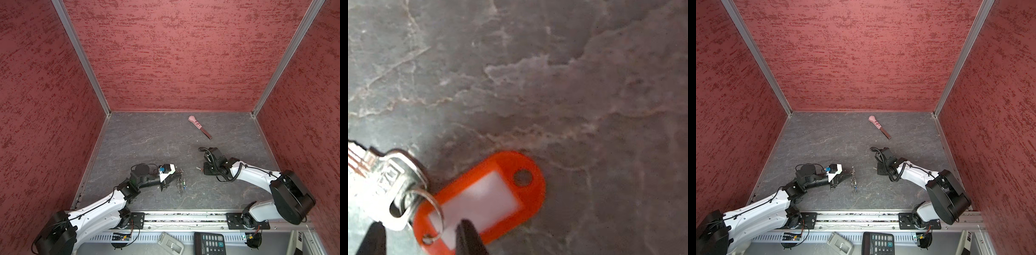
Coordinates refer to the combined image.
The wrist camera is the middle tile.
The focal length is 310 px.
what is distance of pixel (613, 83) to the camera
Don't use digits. eleven centimetres
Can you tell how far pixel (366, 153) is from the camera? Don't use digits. eleven centimetres
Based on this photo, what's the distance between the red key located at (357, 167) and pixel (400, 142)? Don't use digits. two centimetres
